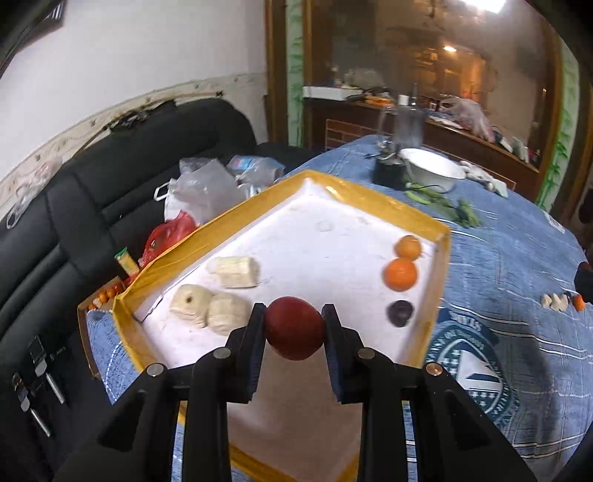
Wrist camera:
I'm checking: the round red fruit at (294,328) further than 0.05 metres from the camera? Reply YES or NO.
YES
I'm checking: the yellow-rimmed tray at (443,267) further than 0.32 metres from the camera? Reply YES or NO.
NO
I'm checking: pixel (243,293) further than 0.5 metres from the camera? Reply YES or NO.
NO
